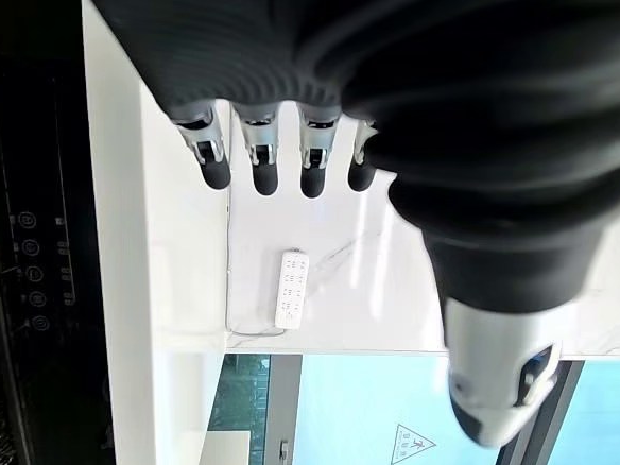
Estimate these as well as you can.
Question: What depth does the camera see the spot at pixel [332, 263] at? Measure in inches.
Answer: Approximately 32.5 inches

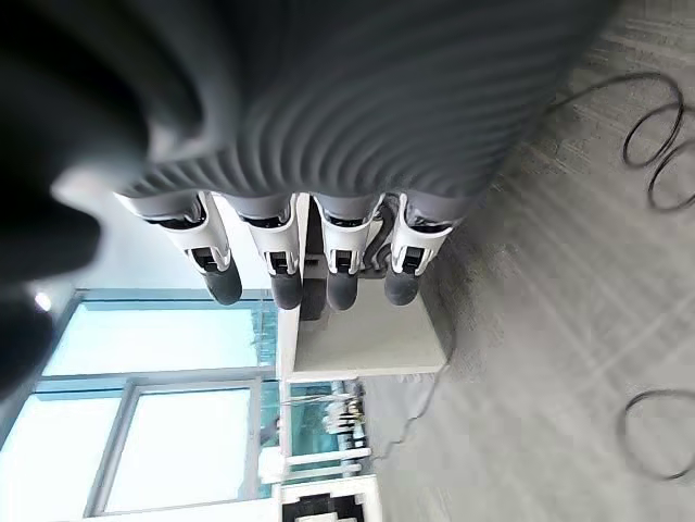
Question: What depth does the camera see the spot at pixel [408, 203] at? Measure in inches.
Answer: Approximately 3.9 inches

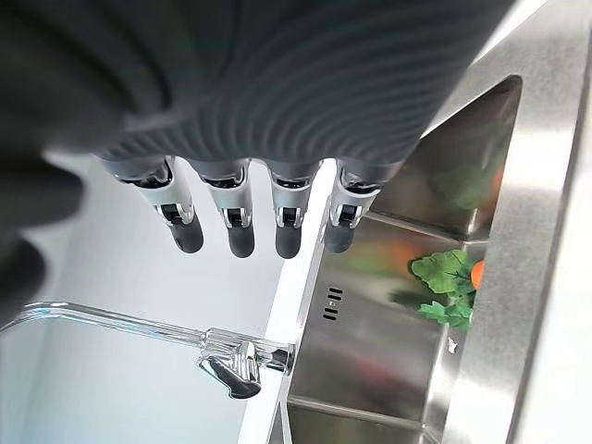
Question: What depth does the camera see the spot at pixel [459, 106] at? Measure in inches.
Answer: Approximately 6.7 inches

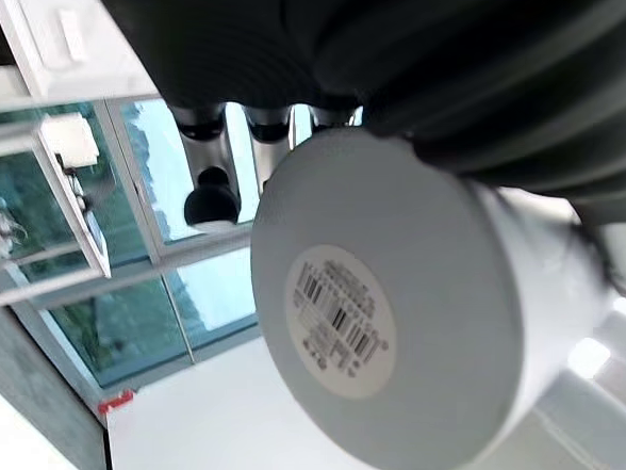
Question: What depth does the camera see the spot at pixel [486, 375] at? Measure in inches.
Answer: Approximately 2.4 inches

